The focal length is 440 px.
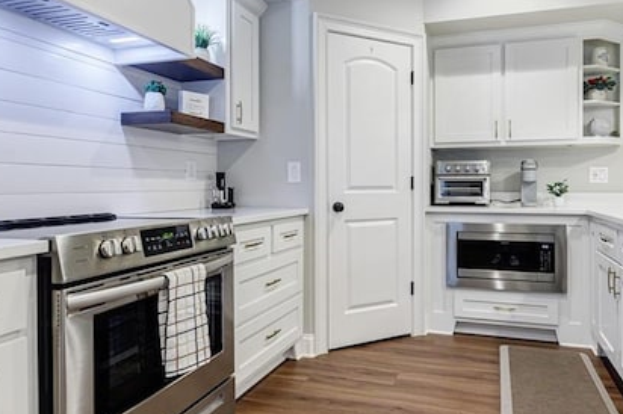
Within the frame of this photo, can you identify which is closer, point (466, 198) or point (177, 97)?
point (177, 97)

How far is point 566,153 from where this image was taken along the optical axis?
10.7 ft

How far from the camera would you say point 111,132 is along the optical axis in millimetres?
2222

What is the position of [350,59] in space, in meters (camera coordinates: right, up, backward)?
(0.26, 0.97, -2.86)

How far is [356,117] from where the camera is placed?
9.50 feet

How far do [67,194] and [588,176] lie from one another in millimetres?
3421

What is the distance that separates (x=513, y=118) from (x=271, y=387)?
245cm

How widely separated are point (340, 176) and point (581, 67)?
1.92 m

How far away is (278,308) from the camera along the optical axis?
2.54 metres

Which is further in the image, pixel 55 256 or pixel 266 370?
pixel 266 370

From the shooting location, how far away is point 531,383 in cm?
226

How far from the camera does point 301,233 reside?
2.78 m

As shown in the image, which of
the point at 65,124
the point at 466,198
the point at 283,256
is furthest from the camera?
the point at 466,198

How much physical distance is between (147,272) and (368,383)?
1.43 m

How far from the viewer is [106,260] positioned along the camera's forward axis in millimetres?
1375

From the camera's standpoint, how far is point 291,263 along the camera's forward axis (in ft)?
8.74

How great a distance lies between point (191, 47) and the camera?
2.14 meters

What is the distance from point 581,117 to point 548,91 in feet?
0.99

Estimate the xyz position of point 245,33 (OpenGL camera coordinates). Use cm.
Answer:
(-39, 106, -273)

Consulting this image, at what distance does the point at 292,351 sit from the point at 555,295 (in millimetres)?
1768

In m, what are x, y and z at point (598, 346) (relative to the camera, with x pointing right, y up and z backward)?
(1.78, -0.87, -2.58)

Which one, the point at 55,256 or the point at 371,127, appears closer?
the point at 55,256

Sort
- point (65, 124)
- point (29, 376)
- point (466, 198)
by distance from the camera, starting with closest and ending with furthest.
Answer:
point (29, 376) < point (65, 124) < point (466, 198)
